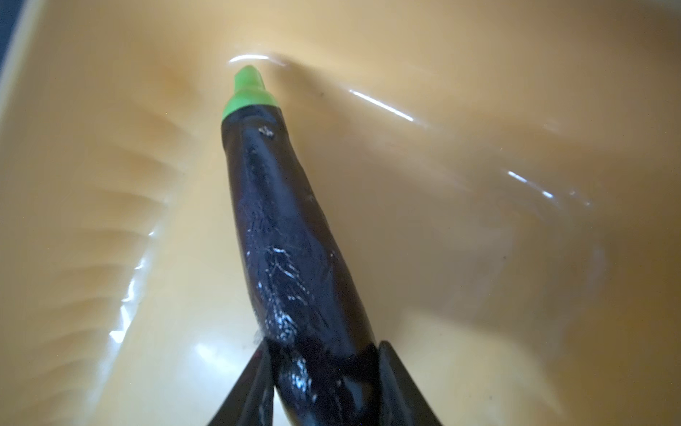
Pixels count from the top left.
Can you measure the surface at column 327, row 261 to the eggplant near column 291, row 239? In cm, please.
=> ~1.4 cm
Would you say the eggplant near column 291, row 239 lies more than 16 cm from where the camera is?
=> No
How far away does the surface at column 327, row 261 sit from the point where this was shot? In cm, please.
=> ~8.0 cm
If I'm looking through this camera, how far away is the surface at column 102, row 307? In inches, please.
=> ~5.3 in
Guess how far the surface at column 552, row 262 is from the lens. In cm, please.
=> ~11.1 cm
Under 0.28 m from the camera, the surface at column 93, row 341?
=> Yes
